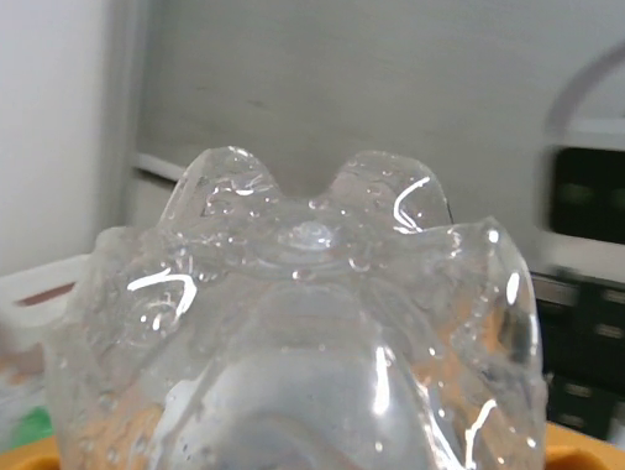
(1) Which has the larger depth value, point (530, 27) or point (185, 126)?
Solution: That's point (185, 126).
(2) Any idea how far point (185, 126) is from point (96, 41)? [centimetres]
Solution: roughly 19.8 centimeters
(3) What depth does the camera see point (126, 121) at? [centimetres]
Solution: Estimated at 86.6 centimeters.
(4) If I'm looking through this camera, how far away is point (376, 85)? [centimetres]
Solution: I'd estimate 75.5 centimeters.
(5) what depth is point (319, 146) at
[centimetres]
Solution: 81.7 centimeters, roughly.
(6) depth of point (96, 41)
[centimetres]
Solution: I'd estimate 80.0 centimeters.
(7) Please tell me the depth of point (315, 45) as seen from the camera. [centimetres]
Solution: The depth is 76.4 centimeters.
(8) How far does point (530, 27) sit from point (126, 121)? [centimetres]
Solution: approx 66.2 centimeters
